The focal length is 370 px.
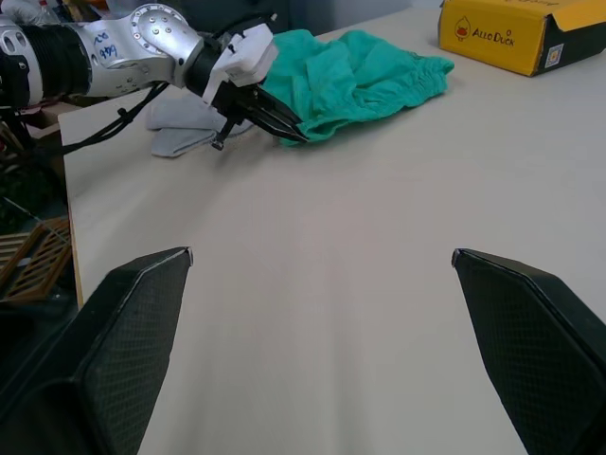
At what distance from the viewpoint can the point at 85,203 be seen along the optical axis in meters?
0.412

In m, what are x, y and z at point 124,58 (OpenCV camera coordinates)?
(-0.157, -0.148, 0.329)

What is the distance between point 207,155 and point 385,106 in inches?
8.73

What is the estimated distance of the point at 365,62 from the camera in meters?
0.519

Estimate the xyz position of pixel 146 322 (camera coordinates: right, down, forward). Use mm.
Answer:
(-30, 19, 72)

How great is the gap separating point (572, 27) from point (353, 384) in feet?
1.651

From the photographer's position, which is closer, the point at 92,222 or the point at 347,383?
the point at 347,383

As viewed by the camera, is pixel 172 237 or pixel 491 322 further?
pixel 172 237

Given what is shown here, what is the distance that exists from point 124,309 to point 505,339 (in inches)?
2.98

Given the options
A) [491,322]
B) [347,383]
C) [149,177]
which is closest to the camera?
[491,322]

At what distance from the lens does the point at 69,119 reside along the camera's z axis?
0.583m

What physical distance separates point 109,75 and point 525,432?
0.379m

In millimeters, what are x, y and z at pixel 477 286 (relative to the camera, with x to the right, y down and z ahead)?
(43, 15, 91)

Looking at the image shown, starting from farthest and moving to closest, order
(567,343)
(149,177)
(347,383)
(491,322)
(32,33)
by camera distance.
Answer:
(149,177), (32,33), (347,383), (491,322), (567,343)

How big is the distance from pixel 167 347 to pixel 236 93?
1.049 feet

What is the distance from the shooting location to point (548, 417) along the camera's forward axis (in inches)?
2.54

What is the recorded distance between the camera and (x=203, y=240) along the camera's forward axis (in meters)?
0.330

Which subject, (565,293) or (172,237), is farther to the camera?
(172,237)

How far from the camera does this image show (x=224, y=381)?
0.726ft

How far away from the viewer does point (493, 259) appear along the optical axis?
0.287ft

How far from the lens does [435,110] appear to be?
442mm

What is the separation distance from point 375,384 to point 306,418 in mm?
41

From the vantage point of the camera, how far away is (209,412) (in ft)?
0.682
